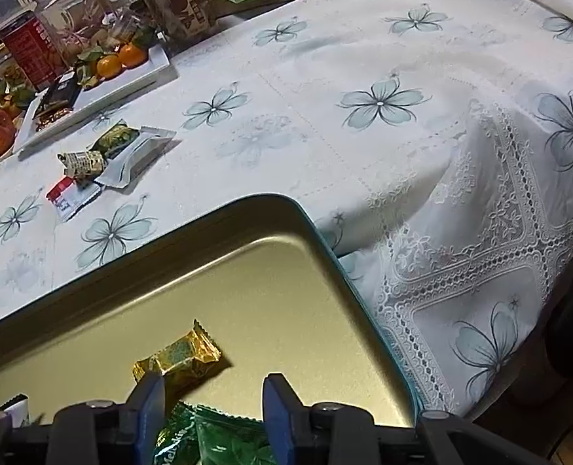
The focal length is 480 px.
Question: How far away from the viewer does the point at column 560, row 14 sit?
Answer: Its depth is about 41.4 cm.

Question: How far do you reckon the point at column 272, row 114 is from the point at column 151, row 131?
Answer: That's roughly 12.2 cm.

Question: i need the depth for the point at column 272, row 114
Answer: I'd say 44.4 cm.

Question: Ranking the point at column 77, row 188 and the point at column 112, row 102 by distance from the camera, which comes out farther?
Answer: Probably the point at column 112, row 102.

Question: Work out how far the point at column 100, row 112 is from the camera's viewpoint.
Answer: I'd say 60.2 cm.

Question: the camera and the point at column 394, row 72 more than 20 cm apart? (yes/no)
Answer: Yes.

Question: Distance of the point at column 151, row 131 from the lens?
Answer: The camera is 46.4 cm from the point at column 151, row 131.

